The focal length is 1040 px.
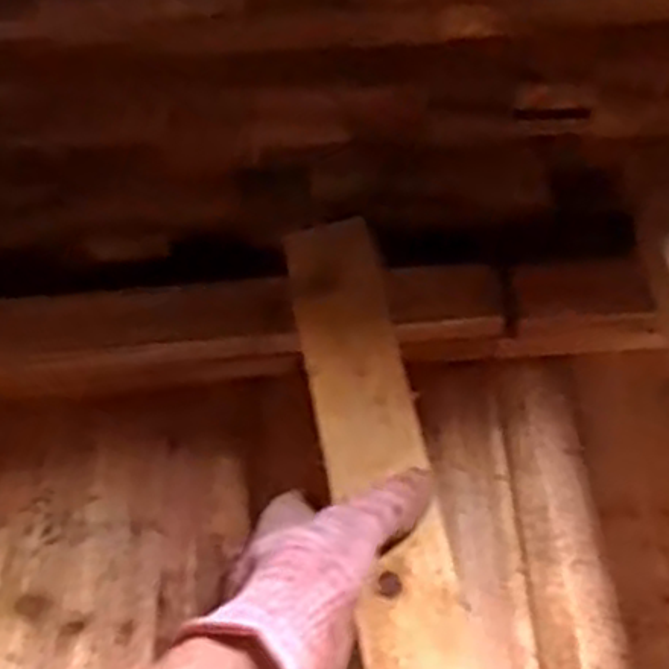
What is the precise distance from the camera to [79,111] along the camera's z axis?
2.185 ft

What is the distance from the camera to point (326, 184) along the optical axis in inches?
28.06

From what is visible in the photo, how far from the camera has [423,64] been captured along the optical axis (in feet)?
2.105

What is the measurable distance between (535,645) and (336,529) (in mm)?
150

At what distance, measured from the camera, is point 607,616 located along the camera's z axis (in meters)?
0.549

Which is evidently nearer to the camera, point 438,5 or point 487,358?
point 438,5

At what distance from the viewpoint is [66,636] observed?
22.58 inches

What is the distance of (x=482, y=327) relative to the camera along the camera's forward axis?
671 millimetres

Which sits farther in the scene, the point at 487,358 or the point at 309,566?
the point at 487,358

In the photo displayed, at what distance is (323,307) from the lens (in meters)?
0.621

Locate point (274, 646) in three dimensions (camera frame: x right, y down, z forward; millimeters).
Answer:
(-24, 125, 412)

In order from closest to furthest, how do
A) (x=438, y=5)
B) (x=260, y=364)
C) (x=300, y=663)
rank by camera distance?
1. (x=300, y=663)
2. (x=438, y=5)
3. (x=260, y=364)

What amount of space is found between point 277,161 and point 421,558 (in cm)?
29.9

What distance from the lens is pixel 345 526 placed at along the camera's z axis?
473 millimetres

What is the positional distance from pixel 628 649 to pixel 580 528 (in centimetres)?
7.9

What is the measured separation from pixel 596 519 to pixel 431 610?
164 millimetres

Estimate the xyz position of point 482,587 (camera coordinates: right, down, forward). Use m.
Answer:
(0.083, 0.142, 0.568)

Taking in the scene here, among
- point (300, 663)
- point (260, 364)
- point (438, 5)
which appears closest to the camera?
point (300, 663)

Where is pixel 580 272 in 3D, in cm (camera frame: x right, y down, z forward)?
(16.9, -4.2, 70.9)

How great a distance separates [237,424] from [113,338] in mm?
110

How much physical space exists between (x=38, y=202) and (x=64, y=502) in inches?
7.76

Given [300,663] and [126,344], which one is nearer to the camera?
[300,663]

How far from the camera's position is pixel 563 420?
0.650 metres
